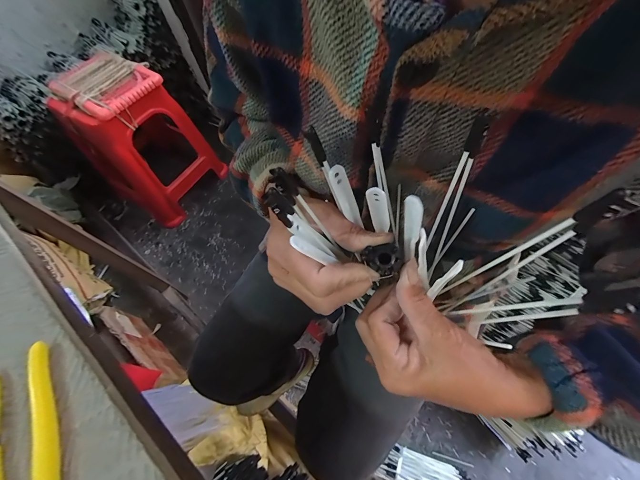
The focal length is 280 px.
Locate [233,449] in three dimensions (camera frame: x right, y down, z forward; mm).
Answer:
(-202, 489, 661)

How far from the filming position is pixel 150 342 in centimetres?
98.6

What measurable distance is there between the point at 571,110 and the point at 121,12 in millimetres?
1722

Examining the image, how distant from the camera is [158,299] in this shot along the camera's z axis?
1.151 meters

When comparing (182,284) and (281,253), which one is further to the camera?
(182,284)

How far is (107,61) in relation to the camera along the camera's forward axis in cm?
103.7

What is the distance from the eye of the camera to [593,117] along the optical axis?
0.462 ft

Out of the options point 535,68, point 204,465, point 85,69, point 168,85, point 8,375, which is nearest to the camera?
point 535,68

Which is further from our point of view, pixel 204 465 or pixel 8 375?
pixel 204 465

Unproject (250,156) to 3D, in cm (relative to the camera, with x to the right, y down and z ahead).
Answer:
(-7.1, -8.5, 28.8)

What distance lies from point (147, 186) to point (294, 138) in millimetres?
1139

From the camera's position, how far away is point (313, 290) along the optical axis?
0.583 ft

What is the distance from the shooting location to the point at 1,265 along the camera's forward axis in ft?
0.896

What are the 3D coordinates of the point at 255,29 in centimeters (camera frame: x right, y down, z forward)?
(-4.6, -14.8, 20.0)

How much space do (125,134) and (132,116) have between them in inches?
2.71

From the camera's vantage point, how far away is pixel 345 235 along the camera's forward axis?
197 mm

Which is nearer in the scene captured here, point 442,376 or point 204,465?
point 442,376

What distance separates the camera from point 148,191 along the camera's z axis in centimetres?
119.7

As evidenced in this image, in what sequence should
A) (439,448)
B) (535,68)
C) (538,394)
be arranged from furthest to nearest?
1. (439,448)
2. (538,394)
3. (535,68)

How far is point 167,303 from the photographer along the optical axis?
114.1 cm

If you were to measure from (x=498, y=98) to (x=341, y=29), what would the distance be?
0.095m

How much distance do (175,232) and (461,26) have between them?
1.373m

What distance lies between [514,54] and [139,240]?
4.839ft
